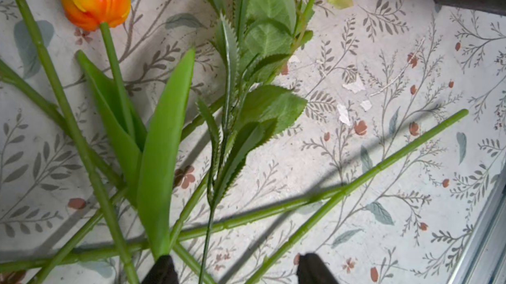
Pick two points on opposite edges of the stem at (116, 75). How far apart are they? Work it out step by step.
Physical size ≈ 6.1 cm
Edge pixels: (103, 22), (133, 138)
Size in the image = √((133 - 103)² + (138 - 22)²) = 120 px
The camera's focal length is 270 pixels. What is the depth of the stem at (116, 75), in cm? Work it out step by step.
Distance from the camera = focal length × physical size / size in the image = 270 × 6.1 / 120 = 13.7 cm
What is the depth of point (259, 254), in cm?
18.8
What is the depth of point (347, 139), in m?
0.21
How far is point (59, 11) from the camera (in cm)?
16.1
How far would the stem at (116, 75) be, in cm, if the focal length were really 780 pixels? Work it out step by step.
Distance from the camera = focal length × physical size / size in the image = 780 × 6.1 / 120 = 39.6 cm
